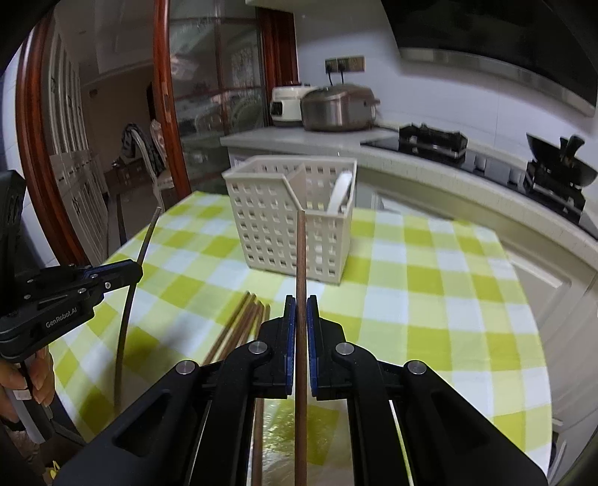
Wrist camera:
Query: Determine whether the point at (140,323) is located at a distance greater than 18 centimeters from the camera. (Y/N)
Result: Y
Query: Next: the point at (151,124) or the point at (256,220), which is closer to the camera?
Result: the point at (256,220)
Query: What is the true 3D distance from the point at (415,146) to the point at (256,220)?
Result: 59.9 centimeters
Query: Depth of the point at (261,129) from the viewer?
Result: 111.1 centimeters
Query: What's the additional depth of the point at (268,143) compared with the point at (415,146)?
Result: 18.7 centimeters
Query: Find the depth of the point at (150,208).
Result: 254.3 centimeters
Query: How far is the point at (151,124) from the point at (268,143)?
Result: 276.3 centimeters
